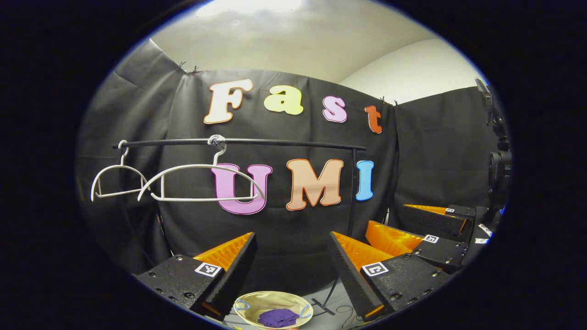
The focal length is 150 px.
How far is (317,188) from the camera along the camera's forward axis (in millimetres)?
770

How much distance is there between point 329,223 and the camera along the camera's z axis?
31.07 inches

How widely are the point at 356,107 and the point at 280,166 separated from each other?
70.6 centimetres

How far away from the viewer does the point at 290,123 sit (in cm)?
76.8

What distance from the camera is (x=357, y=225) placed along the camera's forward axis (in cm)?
85.6

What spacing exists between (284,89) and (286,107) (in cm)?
15.3

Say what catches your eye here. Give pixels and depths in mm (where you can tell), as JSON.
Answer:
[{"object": "round pale hamper", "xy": [271, 300]}, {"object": "purple garment", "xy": [278, 317]}, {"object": "black rail", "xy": [284, 143], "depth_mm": 428}, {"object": "stand", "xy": [499, 169]}]

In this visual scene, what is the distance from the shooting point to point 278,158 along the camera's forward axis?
2.414ft

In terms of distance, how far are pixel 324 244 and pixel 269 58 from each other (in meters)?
1.745

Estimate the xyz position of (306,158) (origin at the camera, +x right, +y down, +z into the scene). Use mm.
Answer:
(69, -61, 768)

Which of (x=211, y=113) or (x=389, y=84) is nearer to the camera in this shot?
(x=211, y=113)

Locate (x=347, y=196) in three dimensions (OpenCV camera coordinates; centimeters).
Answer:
(32.4, 19.0, 82.6)

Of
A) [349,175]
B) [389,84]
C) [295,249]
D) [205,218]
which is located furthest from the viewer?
[389,84]

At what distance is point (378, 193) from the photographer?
859 millimetres

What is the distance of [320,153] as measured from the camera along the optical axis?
79.3 cm

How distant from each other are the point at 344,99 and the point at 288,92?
15.61 inches

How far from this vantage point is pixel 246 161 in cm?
70.4

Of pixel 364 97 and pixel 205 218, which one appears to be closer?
pixel 205 218
